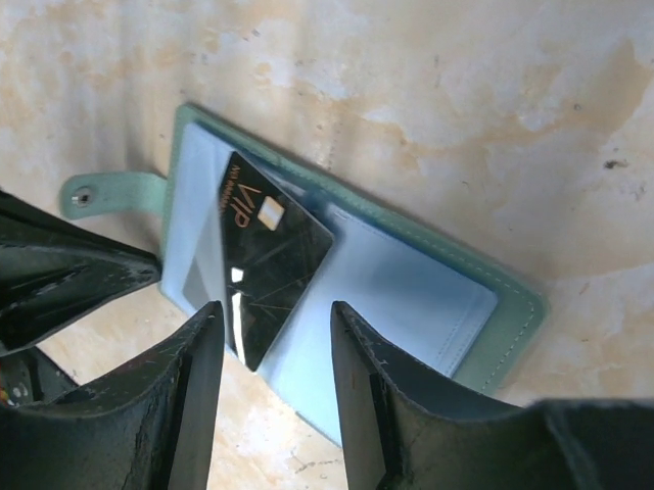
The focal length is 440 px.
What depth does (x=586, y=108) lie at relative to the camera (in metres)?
0.116

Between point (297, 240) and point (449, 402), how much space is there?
0.100 meters

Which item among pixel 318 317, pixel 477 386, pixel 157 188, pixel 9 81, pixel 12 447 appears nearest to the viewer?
pixel 12 447

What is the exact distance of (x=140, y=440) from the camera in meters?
0.058

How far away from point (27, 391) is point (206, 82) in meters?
0.366

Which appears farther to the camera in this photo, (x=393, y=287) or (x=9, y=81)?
(x=9, y=81)

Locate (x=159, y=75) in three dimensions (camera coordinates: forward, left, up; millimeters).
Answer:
(191, 75, 76)

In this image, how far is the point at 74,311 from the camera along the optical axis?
8.21 inches

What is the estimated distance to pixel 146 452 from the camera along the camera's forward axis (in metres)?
0.061

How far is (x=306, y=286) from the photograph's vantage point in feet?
0.547

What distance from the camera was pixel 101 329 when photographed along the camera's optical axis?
29.1 centimetres

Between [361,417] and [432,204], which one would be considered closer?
[361,417]

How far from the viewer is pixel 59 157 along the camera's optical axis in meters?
0.256

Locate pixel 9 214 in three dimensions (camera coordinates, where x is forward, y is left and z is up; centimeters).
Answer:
(18.4, 14.1, 1.3)

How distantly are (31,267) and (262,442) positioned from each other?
0.467 feet

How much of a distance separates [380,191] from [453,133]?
0.098 feet

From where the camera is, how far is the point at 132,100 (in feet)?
0.674

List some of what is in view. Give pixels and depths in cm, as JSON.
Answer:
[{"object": "black card", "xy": [264, 261], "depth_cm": 17.4}]
